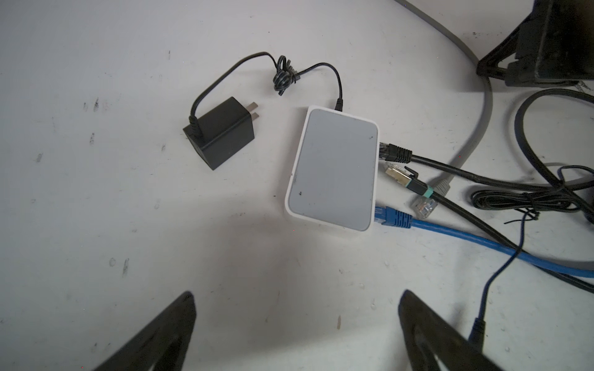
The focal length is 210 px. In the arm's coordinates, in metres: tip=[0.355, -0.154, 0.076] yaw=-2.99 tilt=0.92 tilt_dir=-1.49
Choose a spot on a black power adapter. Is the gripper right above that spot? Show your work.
Black power adapter: pixel (219, 133)
Going straight down, the gripper lands at: (285, 297)
Gap right in the image ~ -0.055 m
Gap up in the image ~ 0.106 m
Image right, in the arm's axes = (cos(yaw), sin(yaw)) = (cos(-2.99), sin(-2.99)) = (-0.989, -0.151)
Image up, in the arm's axes = (-sin(yaw), cos(yaw)) = (0.151, -0.989)
Move = gap right * image right + gap up * image up = -0.055 * (-0.989, -0.151) + 0.106 * (0.151, -0.989) = (0.070, -0.097) m
Goal = tip + move = (0.355, -0.154) + (0.070, -0.097) = (0.425, -0.251) m
Distance to move = sqrt(0.070**2 + (-0.097)**2) = 0.120 m
Lined up (within 0.02 m)? 0.120 >= 0.02, so no
